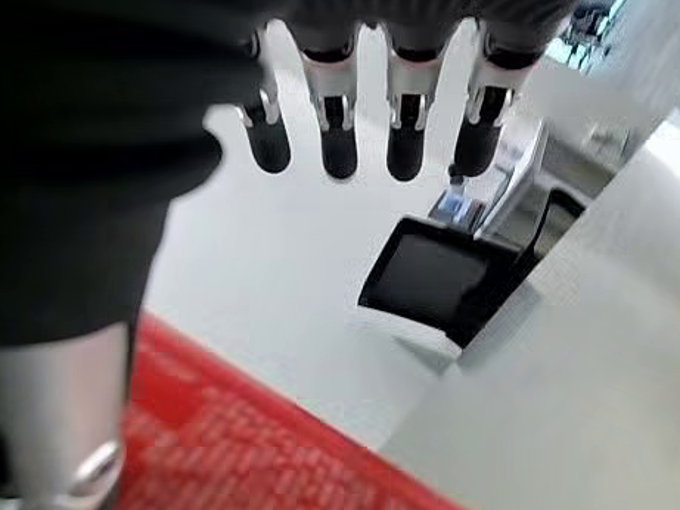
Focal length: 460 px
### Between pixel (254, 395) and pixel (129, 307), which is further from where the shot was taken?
Pixel (254, 395) sits farther back.

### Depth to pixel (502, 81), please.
That's 5.4 inches.

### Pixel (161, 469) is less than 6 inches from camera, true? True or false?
true

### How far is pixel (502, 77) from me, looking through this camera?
Its depth is about 5.4 inches.

